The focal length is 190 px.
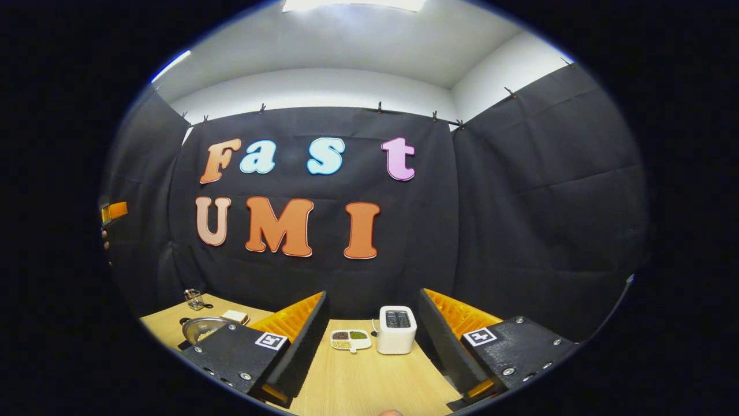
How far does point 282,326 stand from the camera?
0.085m

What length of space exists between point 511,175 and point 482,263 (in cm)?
49.2

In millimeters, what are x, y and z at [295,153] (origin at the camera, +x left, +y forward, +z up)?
(378, 833, 340)

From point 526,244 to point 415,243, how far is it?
528 mm

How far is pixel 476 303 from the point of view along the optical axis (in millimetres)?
683

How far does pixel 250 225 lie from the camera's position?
0.743 m

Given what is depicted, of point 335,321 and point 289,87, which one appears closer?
point 335,321

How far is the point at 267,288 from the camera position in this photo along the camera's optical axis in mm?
722

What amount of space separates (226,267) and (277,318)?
945mm

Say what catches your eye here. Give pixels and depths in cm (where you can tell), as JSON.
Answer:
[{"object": "pale block", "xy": [235, 316], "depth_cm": 49.5}, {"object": "small glass jar", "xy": [194, 298]}, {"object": "white toaster", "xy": [395, 329], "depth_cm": 45.2}, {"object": "wooden table", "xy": [369, 382]}]

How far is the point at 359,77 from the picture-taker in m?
1.425

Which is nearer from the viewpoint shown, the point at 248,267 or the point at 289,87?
the point at 248,267

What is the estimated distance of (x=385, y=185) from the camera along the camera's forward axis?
2.876 feet

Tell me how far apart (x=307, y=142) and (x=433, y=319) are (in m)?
0.974

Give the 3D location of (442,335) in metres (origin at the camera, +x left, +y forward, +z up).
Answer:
(-0.044, 0.082, -0.085)

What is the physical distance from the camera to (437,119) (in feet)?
3.366

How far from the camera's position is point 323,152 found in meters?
0.852

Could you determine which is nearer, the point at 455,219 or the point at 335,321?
the point at 335,321
